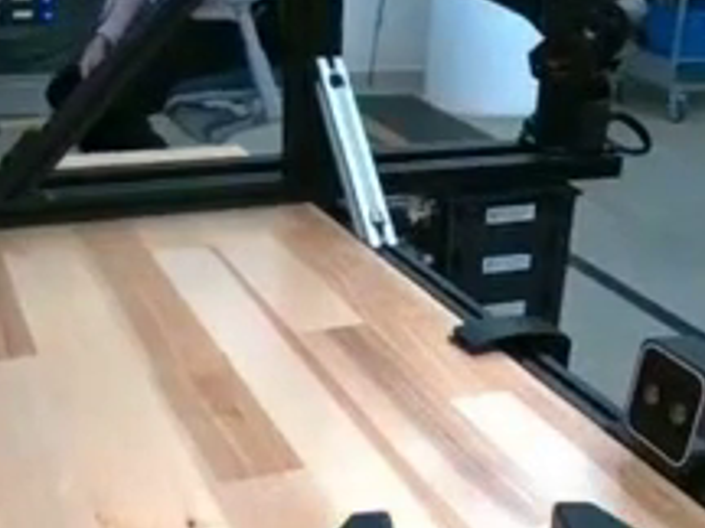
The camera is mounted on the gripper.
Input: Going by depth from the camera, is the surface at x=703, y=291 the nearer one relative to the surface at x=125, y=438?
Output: no
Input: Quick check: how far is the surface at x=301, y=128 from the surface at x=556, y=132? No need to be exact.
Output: 25 cm
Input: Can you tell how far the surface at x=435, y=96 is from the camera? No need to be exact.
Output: 503 cm
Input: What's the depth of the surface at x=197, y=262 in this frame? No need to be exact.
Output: 69 cm
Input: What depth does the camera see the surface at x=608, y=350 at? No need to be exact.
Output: 282 cm
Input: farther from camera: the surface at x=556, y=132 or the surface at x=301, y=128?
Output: the surface at x=556, y=132
